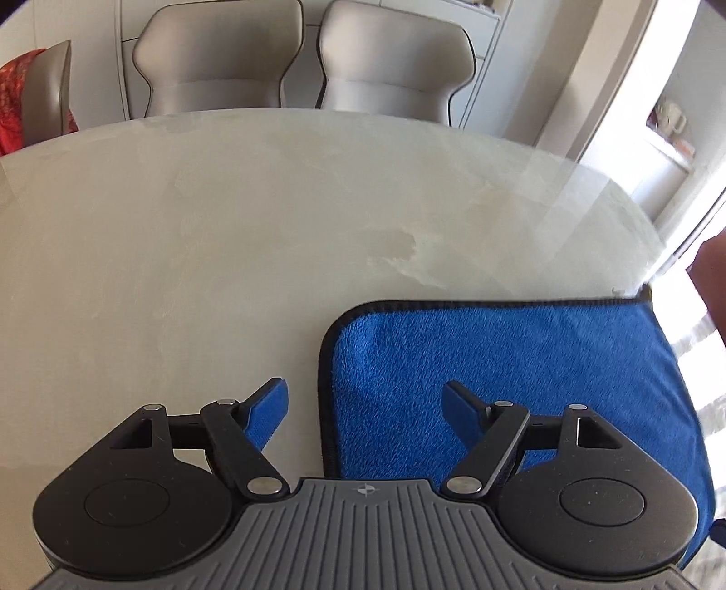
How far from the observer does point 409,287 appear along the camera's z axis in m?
0.243

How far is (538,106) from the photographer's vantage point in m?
1.095

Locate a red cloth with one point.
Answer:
[17,99]

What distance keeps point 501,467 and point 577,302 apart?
10.29 inches

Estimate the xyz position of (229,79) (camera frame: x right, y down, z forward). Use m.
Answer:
(-0.371, -0.620, 0.715)

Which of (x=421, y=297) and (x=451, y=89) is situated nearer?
(x=421, y=297)

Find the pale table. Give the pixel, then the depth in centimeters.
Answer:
[227, 254], 23.0 centimeters

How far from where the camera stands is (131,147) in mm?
291

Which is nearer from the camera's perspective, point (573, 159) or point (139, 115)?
point (139, 115)

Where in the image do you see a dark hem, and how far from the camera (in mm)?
[522, 304], 251 mm

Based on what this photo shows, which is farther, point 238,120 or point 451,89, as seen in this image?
point 451,89

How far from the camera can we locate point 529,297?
263 millimetres

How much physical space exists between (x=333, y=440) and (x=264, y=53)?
91.0cm

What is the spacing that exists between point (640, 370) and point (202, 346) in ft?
1.167

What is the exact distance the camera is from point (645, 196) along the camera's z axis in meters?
1.416

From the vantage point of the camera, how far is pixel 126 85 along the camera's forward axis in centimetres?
76.5

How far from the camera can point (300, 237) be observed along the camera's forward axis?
252mm

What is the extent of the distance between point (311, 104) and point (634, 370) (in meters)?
1.011

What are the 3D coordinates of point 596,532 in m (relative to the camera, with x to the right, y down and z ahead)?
(0.042, 0.041, 0.041)

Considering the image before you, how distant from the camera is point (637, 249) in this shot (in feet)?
1.235
